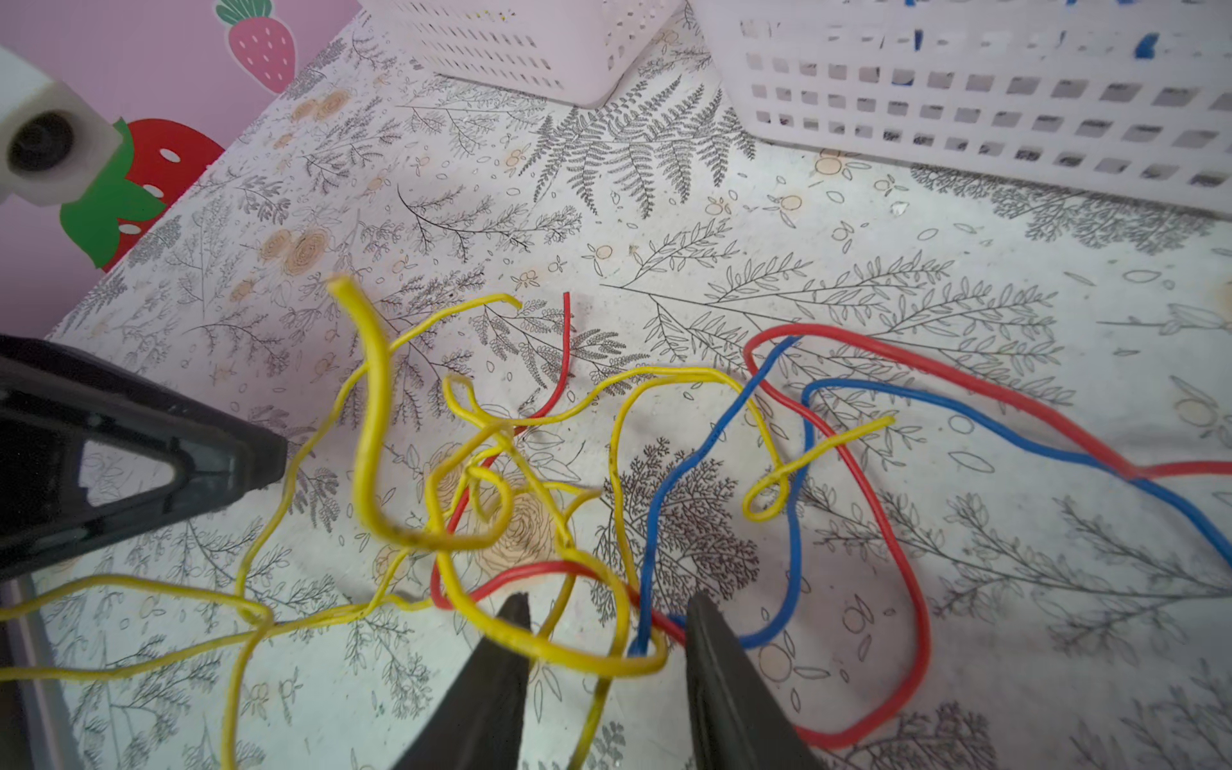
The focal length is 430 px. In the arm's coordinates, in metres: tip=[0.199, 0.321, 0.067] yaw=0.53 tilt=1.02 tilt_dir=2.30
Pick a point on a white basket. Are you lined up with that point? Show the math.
White basket: at (1020, 89)
Where the gripper would land, going straight down: (640, 624)
Error right in the picture ≈ 0.129 m
Error up in the picture ≈ 0.129 m
Picture right, in the arm's axes = (cos(yaw), sin(yaw)) = (cos(0.53), sin(0.53)) = (0.863, 0.506)
Picture up, in the arm's axes = (-sin(yaw), cos(yaw)) = (-0.506, 0.863)
Move = error right × picture right + error up × picture up = 0.129 × (0.863, 0.506) + 0.129 × (-0.506, 0.863) = (0.046, 0.177) m
New position = tip + move = (0.199, 0.321) + (0.046, 0.177) = (0.245, 0.498) m
Distance to move = √(0.046² + 0.177²) = 0.183 m
Lined up (within 0.02 m)? 0.183 ≥ 0.02, so no
